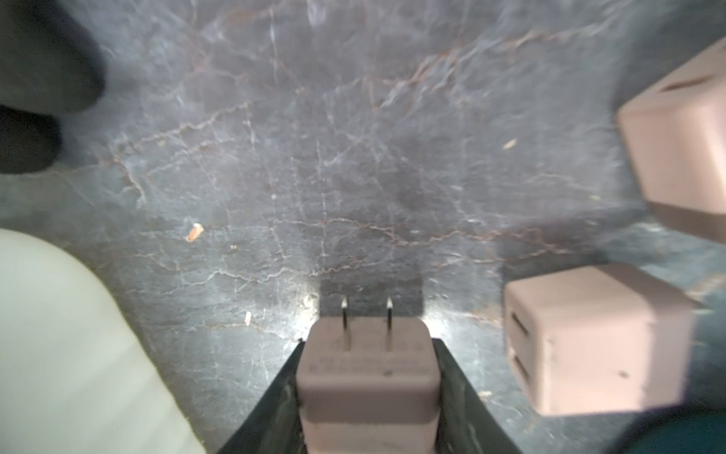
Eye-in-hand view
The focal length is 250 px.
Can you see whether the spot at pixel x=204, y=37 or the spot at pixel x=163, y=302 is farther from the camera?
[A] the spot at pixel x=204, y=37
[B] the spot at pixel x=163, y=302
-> B
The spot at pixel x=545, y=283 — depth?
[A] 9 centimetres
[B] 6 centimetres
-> A
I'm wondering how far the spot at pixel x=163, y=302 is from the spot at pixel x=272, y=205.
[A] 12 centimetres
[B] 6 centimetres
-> B
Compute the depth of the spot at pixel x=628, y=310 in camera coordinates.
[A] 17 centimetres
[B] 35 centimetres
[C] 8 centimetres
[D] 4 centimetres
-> C
